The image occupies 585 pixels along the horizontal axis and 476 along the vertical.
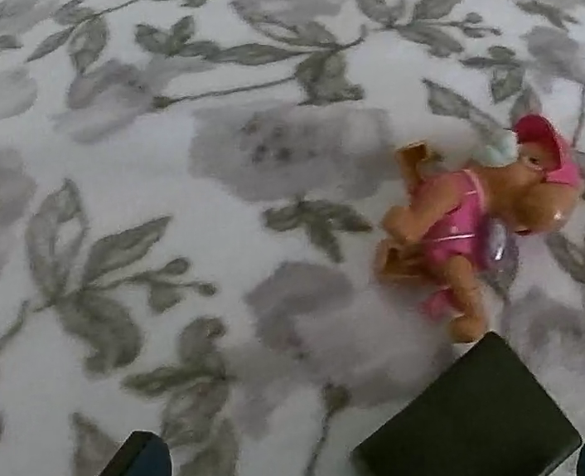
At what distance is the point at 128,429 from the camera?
0.143 m

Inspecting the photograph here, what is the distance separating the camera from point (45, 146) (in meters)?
0.196

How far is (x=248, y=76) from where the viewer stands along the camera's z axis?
21.2 centimetres

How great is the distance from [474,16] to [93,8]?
20.2 centimetres

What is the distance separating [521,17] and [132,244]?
0.225m

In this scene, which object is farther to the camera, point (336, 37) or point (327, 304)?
point (336, 37)

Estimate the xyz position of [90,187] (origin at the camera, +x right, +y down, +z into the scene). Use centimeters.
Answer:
(-7.7, -2.1, 18.4)

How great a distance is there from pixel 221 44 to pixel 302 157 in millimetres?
80

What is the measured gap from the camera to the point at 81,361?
153mm

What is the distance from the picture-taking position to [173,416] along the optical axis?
0.476 feet

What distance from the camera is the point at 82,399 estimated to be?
0.148m

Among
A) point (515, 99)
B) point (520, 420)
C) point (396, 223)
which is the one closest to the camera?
point (520, 420)

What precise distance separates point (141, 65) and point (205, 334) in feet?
0.433

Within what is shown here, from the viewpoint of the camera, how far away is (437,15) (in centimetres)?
23.6

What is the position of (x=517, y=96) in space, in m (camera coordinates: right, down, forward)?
(0.099, -0.066, 0.208)

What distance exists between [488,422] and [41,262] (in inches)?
6.18

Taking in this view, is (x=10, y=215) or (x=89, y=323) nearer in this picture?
(x=89, y=323)

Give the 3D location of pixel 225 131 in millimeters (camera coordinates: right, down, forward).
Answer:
(-25, -40, 187)

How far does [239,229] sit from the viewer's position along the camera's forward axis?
0.577 feet

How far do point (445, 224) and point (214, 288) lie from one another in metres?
0.076

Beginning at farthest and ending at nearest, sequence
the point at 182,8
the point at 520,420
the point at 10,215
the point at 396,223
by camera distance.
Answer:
the point at 182,8 > the point at 10,215 > the point at 396,223 > the point at 520,420

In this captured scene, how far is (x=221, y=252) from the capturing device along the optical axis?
0.563ft

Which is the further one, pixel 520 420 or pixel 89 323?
pixel 89 323
